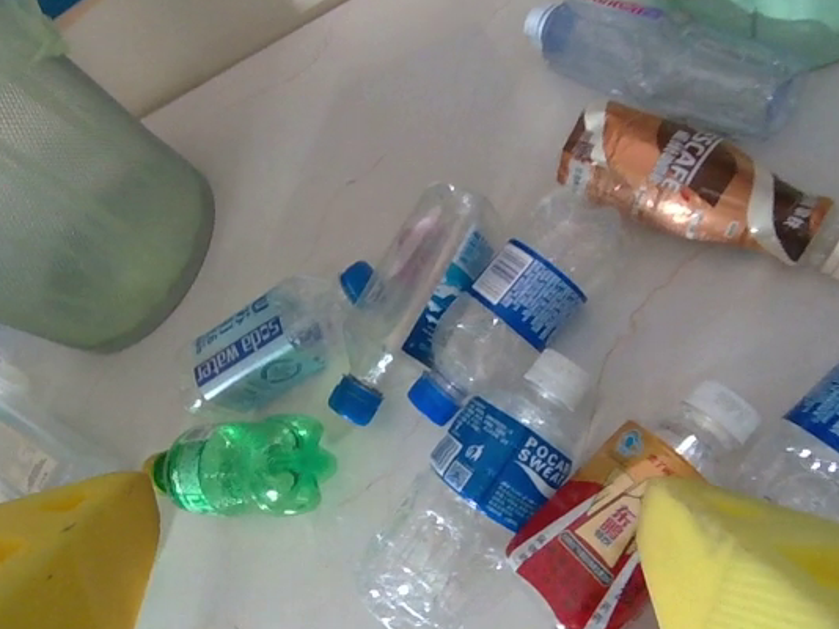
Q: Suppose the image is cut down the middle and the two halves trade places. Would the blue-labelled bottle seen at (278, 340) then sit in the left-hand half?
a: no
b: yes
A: a
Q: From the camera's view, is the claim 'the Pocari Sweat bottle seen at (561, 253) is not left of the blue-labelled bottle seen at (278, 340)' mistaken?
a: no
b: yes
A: a
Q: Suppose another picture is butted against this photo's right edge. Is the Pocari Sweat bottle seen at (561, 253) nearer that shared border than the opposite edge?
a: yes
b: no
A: a
